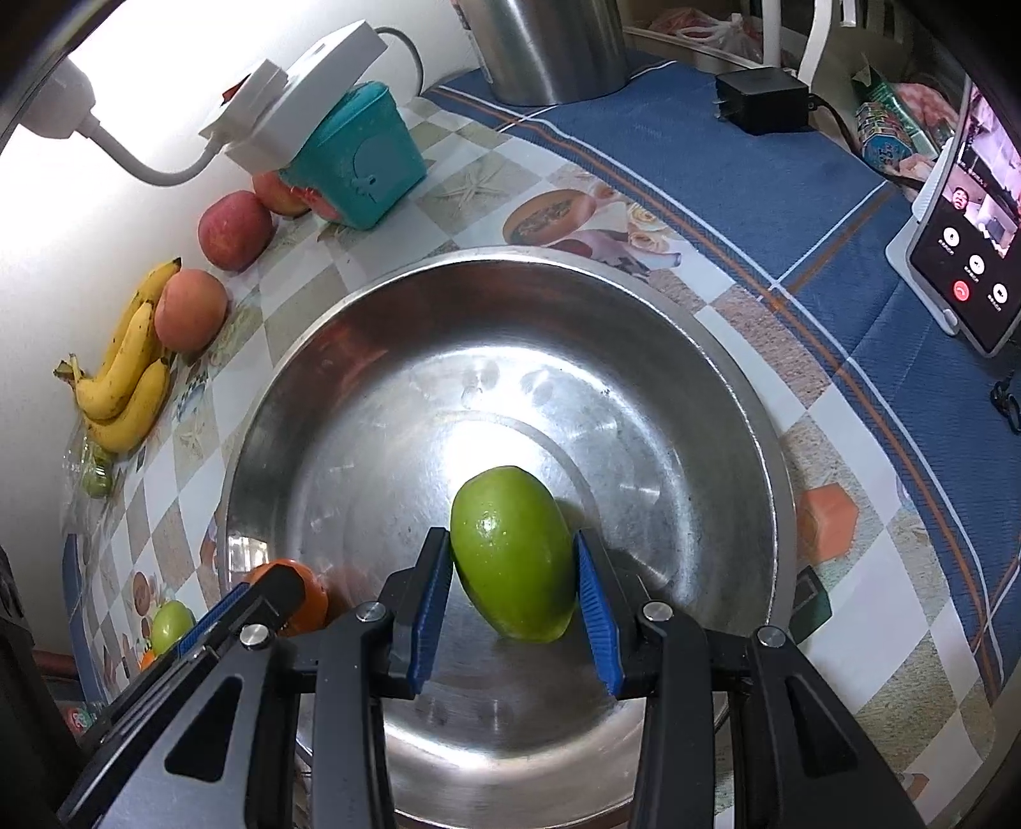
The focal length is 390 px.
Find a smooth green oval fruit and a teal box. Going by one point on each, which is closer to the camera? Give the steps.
Smooth green oval fruit: at (508, 528), depth ≈ 10.6 cm
Teal box: at (359, 159), depth ≈ 18.1 cm
Comparison: 10.6 < 18.1
Closer to the camera: smooth green oval fruit
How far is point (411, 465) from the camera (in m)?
0.167
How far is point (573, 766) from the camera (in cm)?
10.5
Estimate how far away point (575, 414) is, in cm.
15.1
